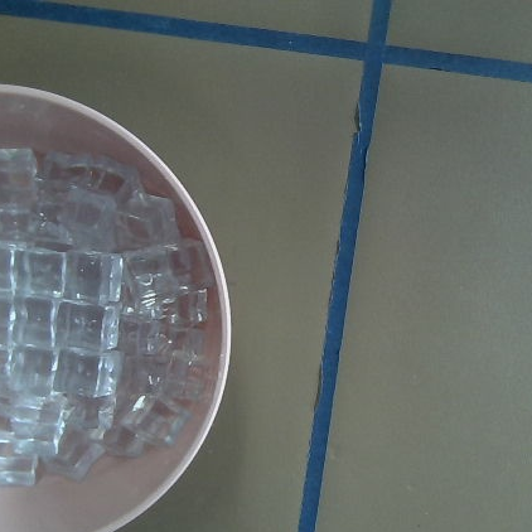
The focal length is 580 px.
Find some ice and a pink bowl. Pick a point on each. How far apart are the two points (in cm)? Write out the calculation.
Ice: pixel (6, 465), depth ~ 29.4 cm
Pink bowl: pixel (54, 516), depth ~ 28.0 cm
Gap in the image plane ~ 3.7 cm
Depth gap = 29.4 - 28.0 = 1.4 cm
Total distance = sqrt(gap in the image plane**2 + depth gap**2) = sqrt(3.7**2 + 1.4**2) = 4.0 cm
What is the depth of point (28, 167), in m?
0.29
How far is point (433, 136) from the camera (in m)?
0.33
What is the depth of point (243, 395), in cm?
34.3
